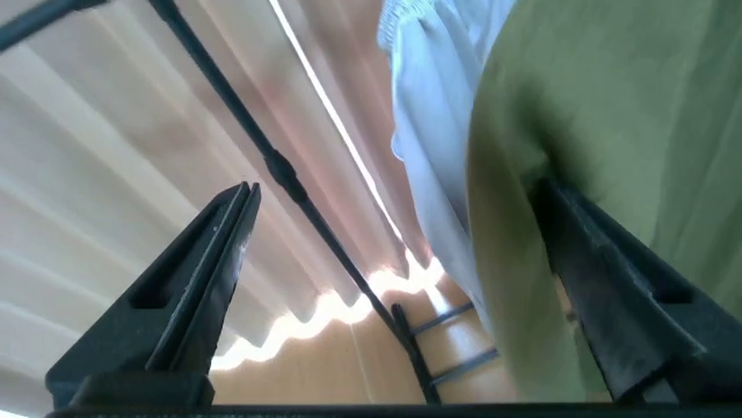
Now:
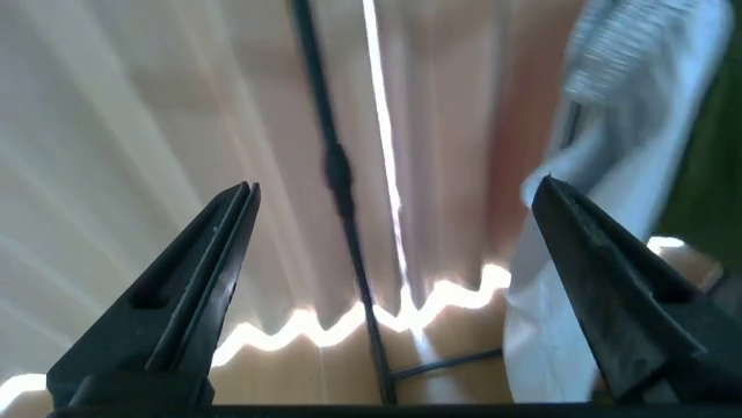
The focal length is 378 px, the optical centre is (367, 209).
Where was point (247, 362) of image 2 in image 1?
[292, 352]
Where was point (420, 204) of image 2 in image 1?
[394, 179]
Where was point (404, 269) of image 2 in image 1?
[401, 238]
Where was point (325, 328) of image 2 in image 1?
[349, 305]
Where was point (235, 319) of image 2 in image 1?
[272, 315]
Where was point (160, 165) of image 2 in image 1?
[171, 200]
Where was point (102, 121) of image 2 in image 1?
[118, 177]
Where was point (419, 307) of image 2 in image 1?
[425, 267]
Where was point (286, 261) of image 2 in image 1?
[297, 255]
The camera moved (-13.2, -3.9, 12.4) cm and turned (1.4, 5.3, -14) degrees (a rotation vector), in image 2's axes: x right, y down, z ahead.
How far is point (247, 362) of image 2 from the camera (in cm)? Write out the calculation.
Match in image 1: (292, 352)
Lens distortion: small
Without the rotation = (292, 352) rotated by (-1.4, -5.3, 14) degrees = (219, 339)
Disparity in x = 219 − 247 = -28 px
Pixels from centre = 219 − 367 = -148 px
Depth = (focal length × move right − pixels from centre × move ahead) / disparity = (378 × (-13.2) − (-148) × 12.4) / (-28) = (-4989.6 − (-1835.2)) / (-28) = -3154.4 / (-28) = 112.7 cm
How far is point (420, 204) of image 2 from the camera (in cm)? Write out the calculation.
Match in image 1: (394, 179)
Lens distortion: small
Without the rotation = (394, 179) rotated by (-1.4, -5.3, 14) degrees = (365, 191)
Disparity in x = 365 − 420 = -55 px
Pixels from centre = 365 − 367 = -2 px
Depth = (focal length × move right − pixels from centre × move ahead) / disparity = (378 × (-13.2) − (-2) × 12.4) / (-55) = (-4989.6 − (-24.8)) / (-55) = -4964.8 / (-55) = 90.3 cm
